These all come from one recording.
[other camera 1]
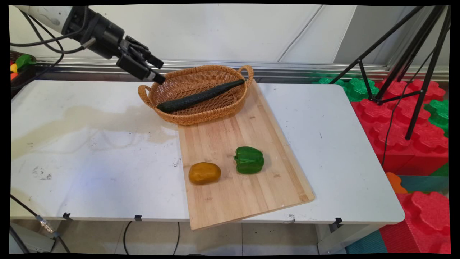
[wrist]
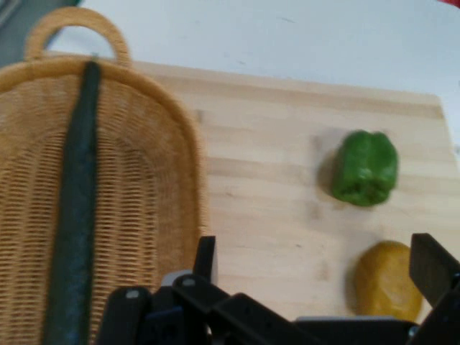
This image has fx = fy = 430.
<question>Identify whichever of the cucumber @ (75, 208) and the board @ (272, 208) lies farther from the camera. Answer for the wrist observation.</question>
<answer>The board</answer>
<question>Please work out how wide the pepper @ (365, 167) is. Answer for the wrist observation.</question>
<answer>67 mm</answer>
